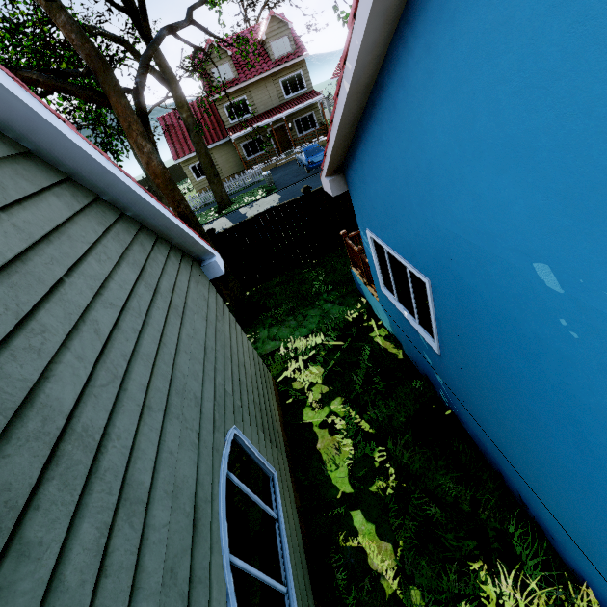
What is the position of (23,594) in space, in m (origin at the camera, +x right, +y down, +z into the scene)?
(-1.09, 1.14, 1.21)

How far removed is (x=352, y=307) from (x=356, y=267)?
3.64ft

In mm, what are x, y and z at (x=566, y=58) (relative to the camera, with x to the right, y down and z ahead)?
(1174, -1095, 1365)

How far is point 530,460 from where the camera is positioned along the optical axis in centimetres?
332

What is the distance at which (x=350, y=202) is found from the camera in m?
10.5

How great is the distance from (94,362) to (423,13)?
3.23 metres

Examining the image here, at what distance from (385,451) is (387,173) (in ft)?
14.7

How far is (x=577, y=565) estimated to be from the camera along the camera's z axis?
3322 mm

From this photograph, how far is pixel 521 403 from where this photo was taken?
9.82ft

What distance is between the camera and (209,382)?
3679 mm

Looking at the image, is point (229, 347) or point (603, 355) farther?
point (229, 347)

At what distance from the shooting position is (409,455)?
196 inches

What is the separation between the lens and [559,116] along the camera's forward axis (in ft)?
4.92

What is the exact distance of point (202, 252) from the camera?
5314 millimetres

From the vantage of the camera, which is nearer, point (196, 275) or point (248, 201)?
point (196, 275)

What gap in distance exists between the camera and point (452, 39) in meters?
1.92

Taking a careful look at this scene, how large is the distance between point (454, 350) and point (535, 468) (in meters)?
1.47

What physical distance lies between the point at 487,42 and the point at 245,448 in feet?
14.3

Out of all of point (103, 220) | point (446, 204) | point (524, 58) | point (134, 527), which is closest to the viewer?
point (524, 58)

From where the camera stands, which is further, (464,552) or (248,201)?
(248,201)

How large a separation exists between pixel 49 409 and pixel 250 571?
2394mm

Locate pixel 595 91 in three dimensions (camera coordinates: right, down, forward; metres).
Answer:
(1.25, -0.91, 1.31)

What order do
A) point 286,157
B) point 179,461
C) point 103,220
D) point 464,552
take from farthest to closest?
1. point 286,157
2. point 464,552
3. point 103,220
4. point 179,461
